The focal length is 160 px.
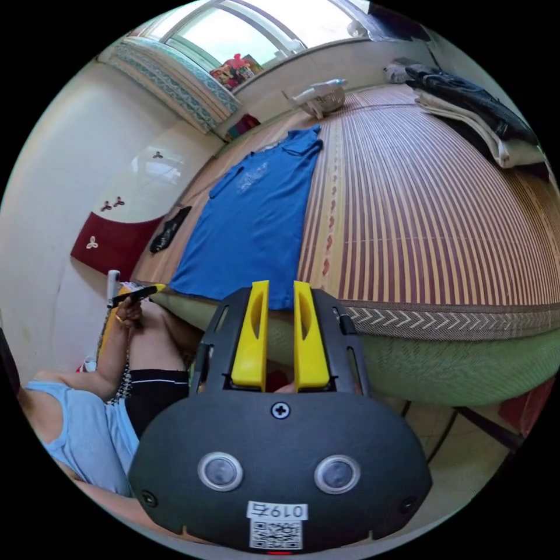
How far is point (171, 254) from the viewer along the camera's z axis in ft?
2.823

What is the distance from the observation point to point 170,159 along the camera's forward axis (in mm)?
1289

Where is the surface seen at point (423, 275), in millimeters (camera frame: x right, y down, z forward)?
(190, -10, 166)

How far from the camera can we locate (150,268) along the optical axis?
1073mm

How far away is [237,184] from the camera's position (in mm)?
669

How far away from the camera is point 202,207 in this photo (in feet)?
2.880

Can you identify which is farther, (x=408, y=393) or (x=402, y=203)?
(x=402, y=203)

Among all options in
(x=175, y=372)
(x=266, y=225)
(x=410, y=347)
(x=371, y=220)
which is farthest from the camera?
(x=175, y=372)

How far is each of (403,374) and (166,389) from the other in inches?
30.74

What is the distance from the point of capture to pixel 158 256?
3.424ft

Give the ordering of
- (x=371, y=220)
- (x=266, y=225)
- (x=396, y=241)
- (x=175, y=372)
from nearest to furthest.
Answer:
1. (x=396, y=241)
2. (x=371, y=220)
3. (x=266, y=225)
4. (x=175, y=372)

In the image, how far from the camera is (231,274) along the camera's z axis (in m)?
0.417

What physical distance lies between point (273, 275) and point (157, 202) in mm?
1705

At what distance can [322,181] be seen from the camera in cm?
35.9

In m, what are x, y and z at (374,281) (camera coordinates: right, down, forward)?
(0.133, -0.003, 0.205)

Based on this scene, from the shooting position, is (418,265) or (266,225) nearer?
(418,265)

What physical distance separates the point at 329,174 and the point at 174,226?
1209 mm

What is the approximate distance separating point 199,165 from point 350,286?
2243mm

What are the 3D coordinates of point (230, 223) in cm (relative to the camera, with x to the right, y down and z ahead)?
(-17.1, -21.2, 54.0)

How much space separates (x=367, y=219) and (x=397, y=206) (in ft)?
0.197

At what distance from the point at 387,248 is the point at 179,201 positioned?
187.2 cm

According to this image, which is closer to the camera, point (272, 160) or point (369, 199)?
point (369, 199)

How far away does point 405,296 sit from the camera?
17.4 cm
